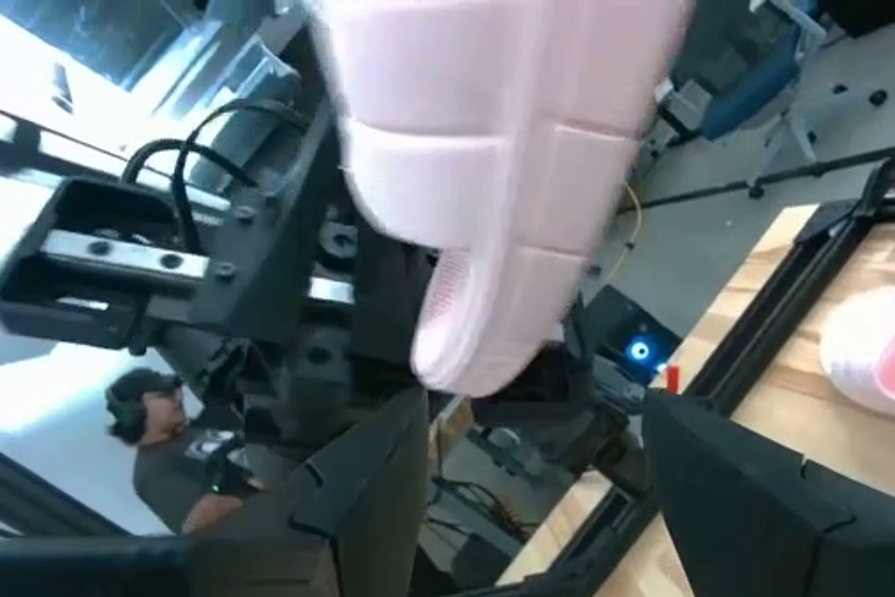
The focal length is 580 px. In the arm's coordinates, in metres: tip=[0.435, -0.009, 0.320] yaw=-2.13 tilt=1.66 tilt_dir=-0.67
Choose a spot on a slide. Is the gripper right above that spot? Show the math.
Slide: at (499, 176)
Going straight down, the gripper lands: below the picture
Offset right in the picture ≈ 0.027 m
Offset up in the picture ≈ 0.008 m
Picture right, in the arm's axes = (cos(yaw), sin(yaw)) = (cos(-2.13), sin(-2.13)) = (-0.531, -0.848)
Picture up, in the arm's axes = (-sin(yaw), cos(yaw)) = (0.848, -0.531)
Move = offset right * picture right + offset up * picture up = 0.027 * (-0.531, -0.848) + 0.008 * (0.848, -0.531) = (-0.008, -0.027) m
Goal = tip + move = (0.435, -0.009) + (-0.008, -0.027) = (0.427, -0.036) m
Length of the move = sqrt((-0.008)^2 + (-0.027)^2) = 0.028 m
Lined up (within 0.02 m)? 0.028 >= 0.02, so no
